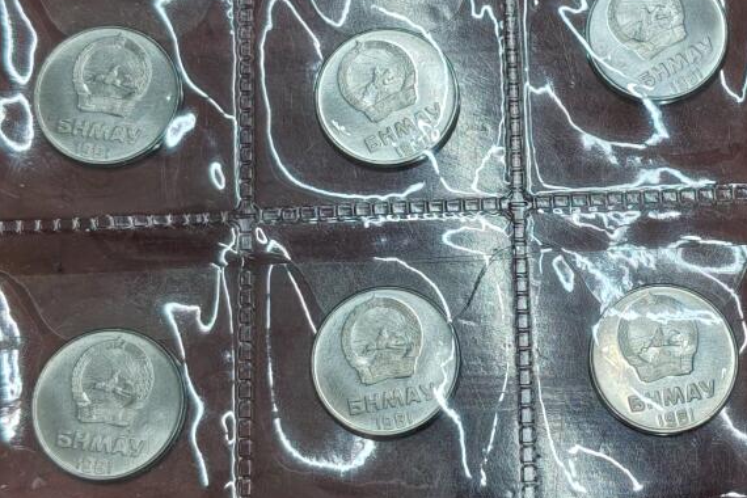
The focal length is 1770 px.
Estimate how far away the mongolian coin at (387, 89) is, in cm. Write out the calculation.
Opposite edges: (315, 98), (457, 98)
True span ~ 2.0 cm
Span in pixels = 457 - 315 = 142 px
Depth = focal length * true span / span in pixels = 1770 * 2.0 / 142 = 24.9 cm
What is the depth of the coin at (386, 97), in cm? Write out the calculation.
Opposite edges: (316, 97), (457, 97)
True span ~ 2.0 cm
Span in pixels = 457 - 316 = 141 px
Depth = focal length * true span / span in pixels = 1770 * 2.0 / 141 = 25.1 cm
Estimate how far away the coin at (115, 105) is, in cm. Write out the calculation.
Opposite edges: (33, 96), (180, 96)
True span ~ 2.0 cm
Span in pixels = 180 - 33 = 147 px
Depth = focal length * true span / span in pixels = 1770 * 2.0 / 147 = 24.1 cm
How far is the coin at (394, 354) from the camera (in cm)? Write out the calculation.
Opposite edges: (382, 289), (382, 437)
True span ~ 2.0 cm
Span in pixels = 437 - 289 = 148 px
Depth = focal length * true span / span in pixels = 1770 * 2.0 / 148 = 23.9 cm
